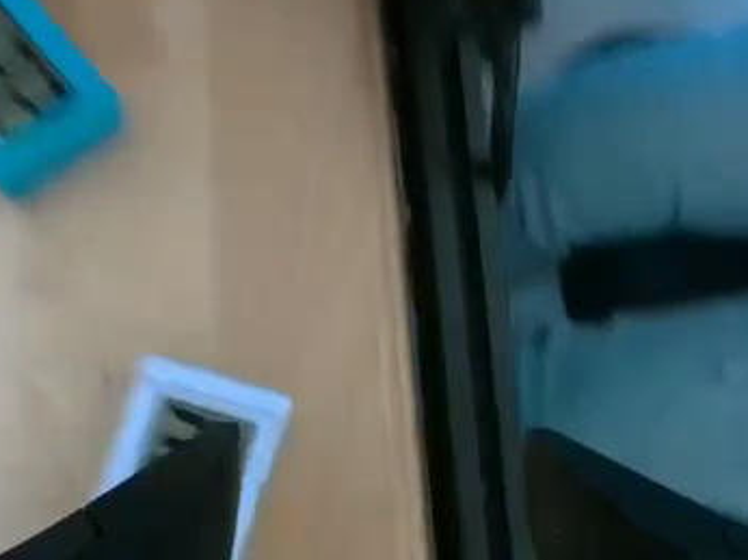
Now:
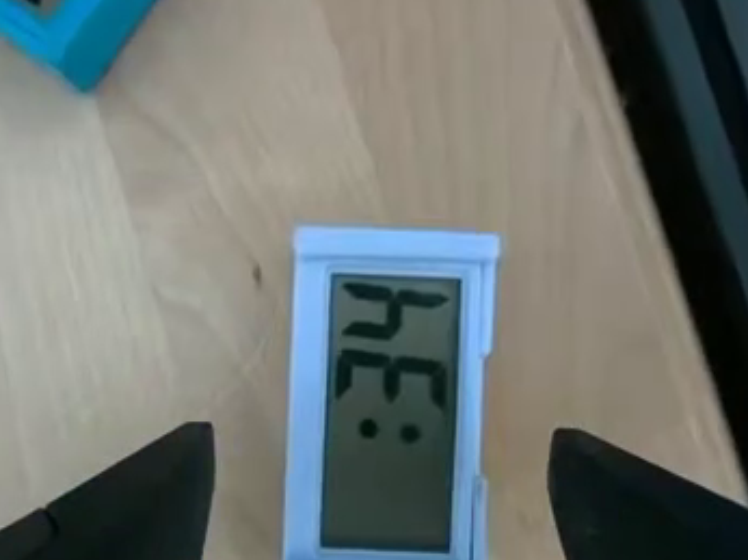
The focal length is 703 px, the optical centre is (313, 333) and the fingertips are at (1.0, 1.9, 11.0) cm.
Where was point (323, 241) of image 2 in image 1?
[165, 369]
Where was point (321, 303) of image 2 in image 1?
[147, 414]
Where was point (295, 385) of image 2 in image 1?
[109, 470]
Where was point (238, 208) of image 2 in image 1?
[107, 326]
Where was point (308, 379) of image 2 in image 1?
[121, 468]
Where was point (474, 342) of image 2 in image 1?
[254, 471]
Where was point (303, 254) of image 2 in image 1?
[148, 375]
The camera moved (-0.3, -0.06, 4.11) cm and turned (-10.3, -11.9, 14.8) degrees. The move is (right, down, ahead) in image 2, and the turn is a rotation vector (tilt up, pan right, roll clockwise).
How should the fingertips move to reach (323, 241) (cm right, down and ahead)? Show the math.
Match in image 1: (165, 369)
Lens distortion: small
Without the rotation = (165, 369) rotated by (10.3, 11.9, -14.8) degrees = (309, 261)
Disparity in y = 261 − 241 = 20 px
Pixels from centre = 261 − 333 = -72 px
Depth = (focal length × move down − pixels from centre × move ahead) ÷ disparity = (703 × (-0.06) − (-72) × 4.11) ÷ 20 = (-42.18 − (-295.92)) ÷ 20 = 253.74 ÷ 20 = 12.7 cm
Right of the camera = (x − centre x) × depth ÷ focal length = (323 − 313) × 12.7 ÷ 703 = 0.2 cm
Down from the camera = (y − centre y) × depth ÷ focal length = (241 − 333) × 12.7 ÷ 703 = -1.7 cm
From the fingertips = (right, down, depth) − fingertips = (0.2, -1.7, 12.7) − (1.0, 1.9, 11.0) = (-0.8, -3.6, 1.7) cm
Between the fingers? no
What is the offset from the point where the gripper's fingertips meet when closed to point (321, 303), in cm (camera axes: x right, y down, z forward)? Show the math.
Match in image 1: (147, 414)
Lens distortion: small
Without the rotation = (147, 414) rotated by (10.3, 11.9, -14.8) degrees = (305, 308)
Disparity in x = 305 − 321 = -16 px
Pixels from centre = 305 − 313 = -8 px
Depth = (focal length × move right − pixels from centre × move ahead) ÷ disparity = (703 × (-0.3) − (-8) × 4.11) ÷ (-16) = (-210.9 − (-32.88)) ÷ (-16) = -178.02 ÷ (-16) = 11.1 cm
Right of the camera = (x − centre x) × depth ÷ focal length = (321 − 313) × 11.1 ÷ 703 = 0.1 cm
Down from the camera = (y − centre y) × depth ÷ focal length = (303 − 333) × 11.1 ÷ 703 = -0.5 cm
From the fingertips = (right, down, depth) − fingertips = (0.1, -0.5, 11.1) − (1.0, 1.9, 11.0) = (-0.9, -2.4, 0.1) cm
Between the fingers? no
